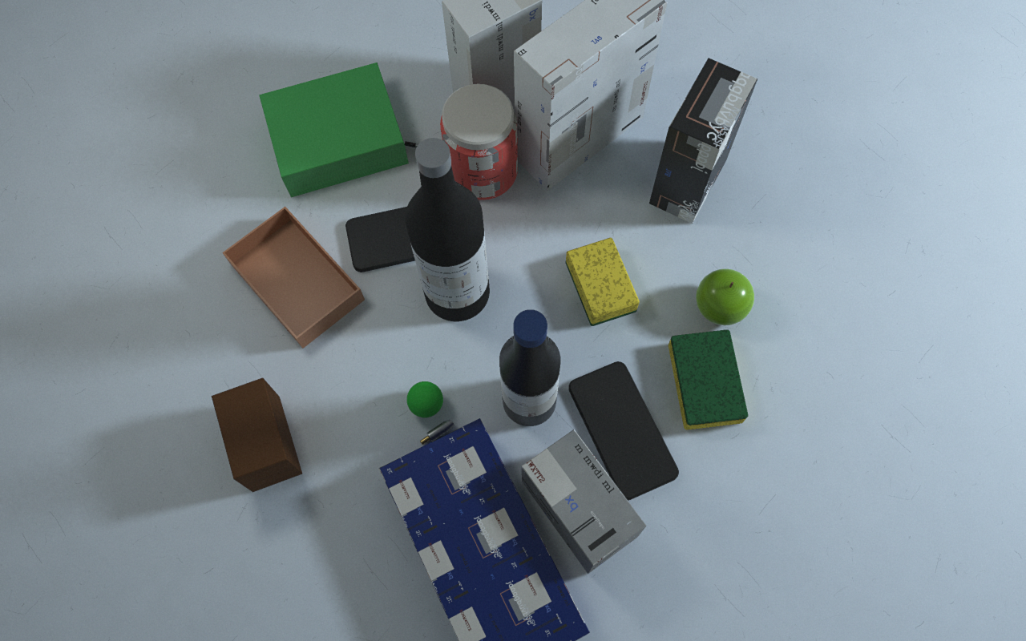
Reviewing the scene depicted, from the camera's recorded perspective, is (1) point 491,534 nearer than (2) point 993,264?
Yes

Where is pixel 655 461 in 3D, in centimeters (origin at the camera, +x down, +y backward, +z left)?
(15.2, -97.6, -15.3)

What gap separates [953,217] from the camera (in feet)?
3.571

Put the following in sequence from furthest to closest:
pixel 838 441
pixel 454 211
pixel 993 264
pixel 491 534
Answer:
pixel 993 264 > pixel 838 441 > pixel 491 534 > pixel 454 211

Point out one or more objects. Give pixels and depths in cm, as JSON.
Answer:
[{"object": "bottle", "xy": [529, 371], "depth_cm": 85.2}]

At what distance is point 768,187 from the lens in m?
1.107

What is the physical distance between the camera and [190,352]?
103.8 cm

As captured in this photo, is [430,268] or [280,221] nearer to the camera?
[430,268]

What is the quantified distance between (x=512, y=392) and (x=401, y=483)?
0.500 ft

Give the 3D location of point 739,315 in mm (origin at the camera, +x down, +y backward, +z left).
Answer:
(-6, -1001, -249)

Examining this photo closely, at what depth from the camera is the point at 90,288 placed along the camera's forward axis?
42.11 inches

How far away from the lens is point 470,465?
937 millimetres

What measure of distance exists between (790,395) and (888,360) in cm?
12.1

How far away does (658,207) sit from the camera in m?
1.097

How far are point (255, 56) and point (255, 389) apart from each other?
0.486 metres

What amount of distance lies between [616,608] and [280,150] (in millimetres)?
643

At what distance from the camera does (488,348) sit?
1035mm

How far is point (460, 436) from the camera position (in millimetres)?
948
